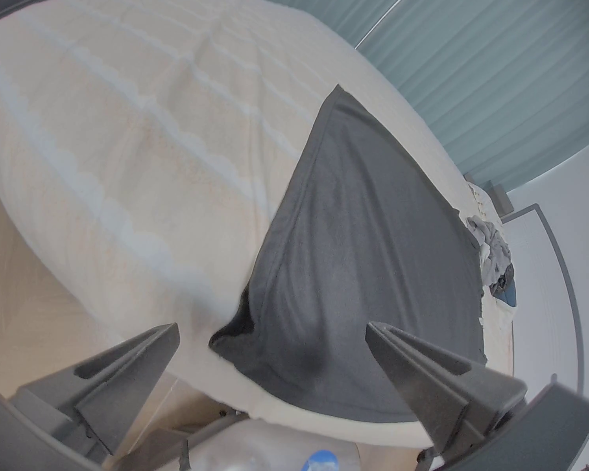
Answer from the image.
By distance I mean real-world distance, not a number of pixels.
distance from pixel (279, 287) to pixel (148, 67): 0.220 meters
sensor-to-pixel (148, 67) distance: 0.120 meters
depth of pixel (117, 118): 0.096 meters
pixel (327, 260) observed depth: 0.157 meters
